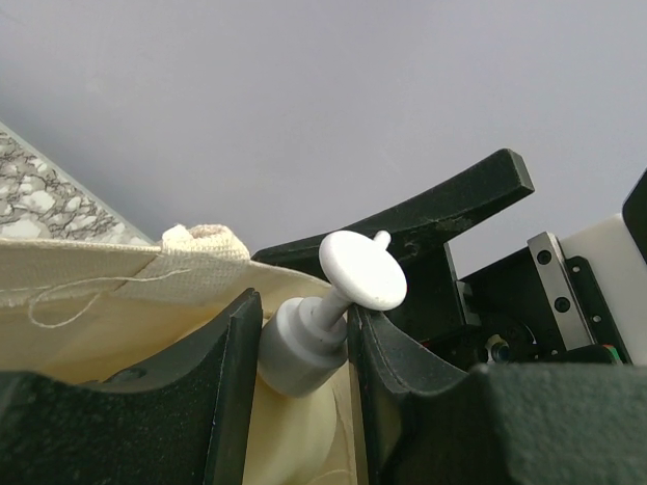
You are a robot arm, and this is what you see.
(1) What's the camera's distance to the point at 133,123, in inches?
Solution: About 17.9 inches from the camera.
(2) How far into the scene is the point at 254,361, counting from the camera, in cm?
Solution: About 12.3 centimeters.
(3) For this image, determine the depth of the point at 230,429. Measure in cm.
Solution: About 9.0 centimeters.
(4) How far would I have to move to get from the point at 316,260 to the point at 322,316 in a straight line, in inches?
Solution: Roughly 2.4 inches.
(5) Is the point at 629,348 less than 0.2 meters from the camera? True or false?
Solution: true
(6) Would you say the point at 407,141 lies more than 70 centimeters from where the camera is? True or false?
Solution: false
